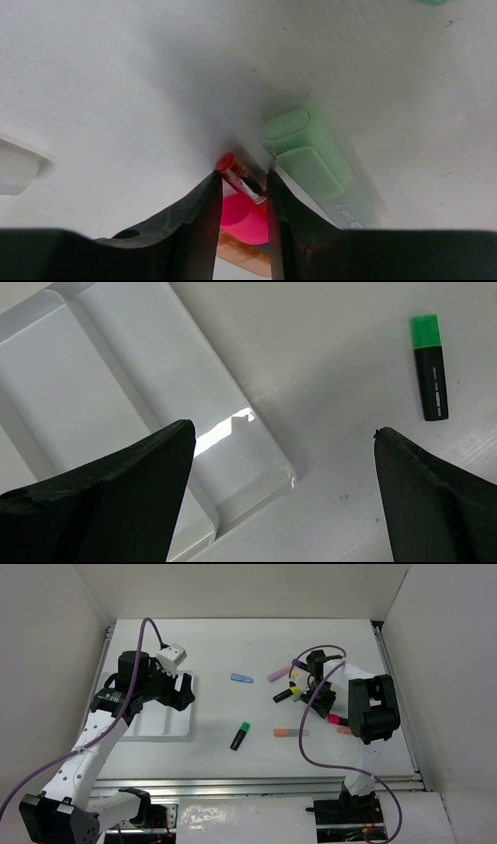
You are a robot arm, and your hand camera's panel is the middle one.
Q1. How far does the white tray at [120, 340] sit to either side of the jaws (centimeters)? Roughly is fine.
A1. 16 centimeters to the left

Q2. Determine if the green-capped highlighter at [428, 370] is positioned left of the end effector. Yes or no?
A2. no

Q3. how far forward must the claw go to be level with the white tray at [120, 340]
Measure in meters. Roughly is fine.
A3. roughly 0.17 meters

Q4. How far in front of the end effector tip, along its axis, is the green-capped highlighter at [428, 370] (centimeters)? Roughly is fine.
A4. roughly 16 centimeters

